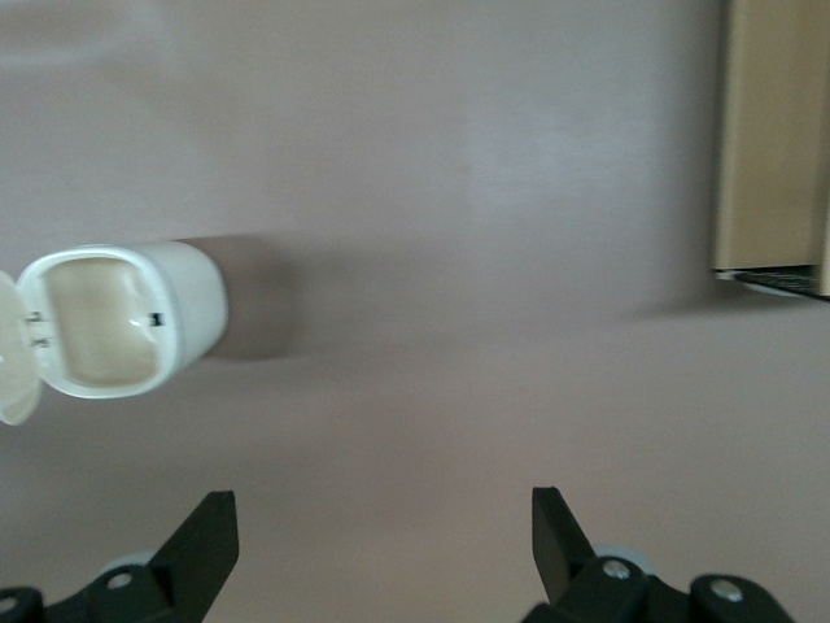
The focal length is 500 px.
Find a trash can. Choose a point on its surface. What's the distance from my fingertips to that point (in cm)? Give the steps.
Where the fingertips would meet: at (389, 484), depth ≈ 15.5 cm
Trash can: at (101, 321), depth ≈ 42.9 cm
Ahead = object depth - fingertip depth = 42.9 - 15.5 = 27.4 cm
Right of the fingertips ≈ -26.6 cm
Down from the fingertips ≈ -4.6 cm
Straight-line distance = sqrt(ahead^2 + right^2 + down^2) = sqrt(27.4^2 + (-26.6)^2 + (-4.6)^2) = 38.5 cm
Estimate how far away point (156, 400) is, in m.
0.572
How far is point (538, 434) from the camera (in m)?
0.571
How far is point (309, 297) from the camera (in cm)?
54.0
